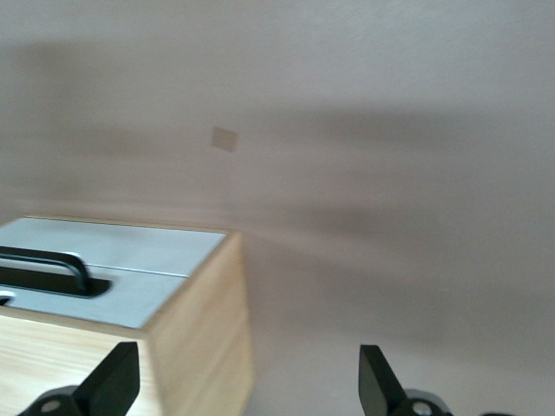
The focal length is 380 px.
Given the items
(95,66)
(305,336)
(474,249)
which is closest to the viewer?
(474,249)

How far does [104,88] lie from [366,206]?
33.7cm

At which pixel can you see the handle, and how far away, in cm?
(28, 253), 36.2 cm

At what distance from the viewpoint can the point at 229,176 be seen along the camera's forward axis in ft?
1.46

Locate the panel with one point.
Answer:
[143,297]

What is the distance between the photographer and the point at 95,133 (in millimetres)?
475

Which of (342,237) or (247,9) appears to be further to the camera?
(342,237)

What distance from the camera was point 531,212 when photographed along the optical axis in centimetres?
36.9

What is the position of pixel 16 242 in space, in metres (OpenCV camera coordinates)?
(-0.327, 0.044, 0.464)

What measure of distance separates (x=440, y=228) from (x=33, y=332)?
40.5 cm

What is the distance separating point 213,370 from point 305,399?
196 millimetres

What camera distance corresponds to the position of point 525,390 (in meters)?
0.44

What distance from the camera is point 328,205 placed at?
42.5cm

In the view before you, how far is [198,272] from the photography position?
0.38m

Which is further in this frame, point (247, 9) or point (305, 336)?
point (305, 336)

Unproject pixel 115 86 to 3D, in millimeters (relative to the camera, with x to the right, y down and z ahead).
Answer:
(-190, -143, 443)

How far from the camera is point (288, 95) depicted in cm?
39.2

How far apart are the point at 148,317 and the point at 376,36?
32.4 centimetres

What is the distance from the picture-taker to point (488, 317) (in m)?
0.42
